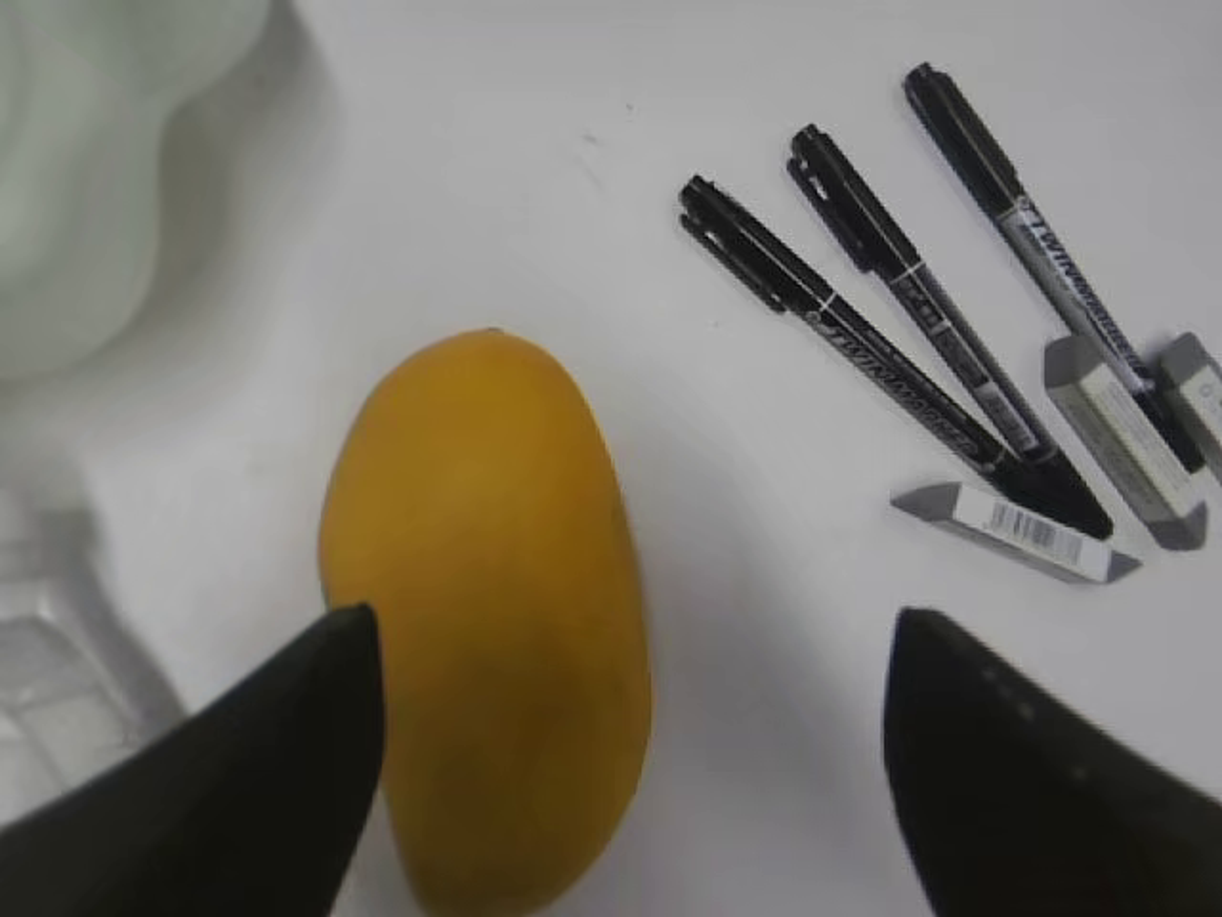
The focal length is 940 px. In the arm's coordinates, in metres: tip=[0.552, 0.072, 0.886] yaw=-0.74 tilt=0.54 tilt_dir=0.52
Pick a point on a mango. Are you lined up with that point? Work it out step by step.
Mango: at (487, 612)
Where the gripper would land: (566, 650)
Error right in the picture: about -0.016 m
Error up in the picture: about 0.007 m
Picture right, in the arm's axes = (cos(yaw), sin(yaw)) = (cos(-0.74), sin(-0.74)) = (0.738, -0.674)
Picture up, in the arm's axes = (-sin(yaw), cos(yaw)) = (0.674, 0.738)
Move = error right * picture right + error up * picture up = -0.016 * (0.738, -0.674) + 0.007 * (0.674, 0.738) = (-0.007, 0.016) m
Target = tip + move = (0.552, 0.072) + (-0.007, 0.016) = (0.545, 0.088) m
Distance to move = sqrt((-0.007)^2 + 0.016^2) = 0.017 m
Lined up (within 0.02 m)? 0.017 < 0.02, so yes
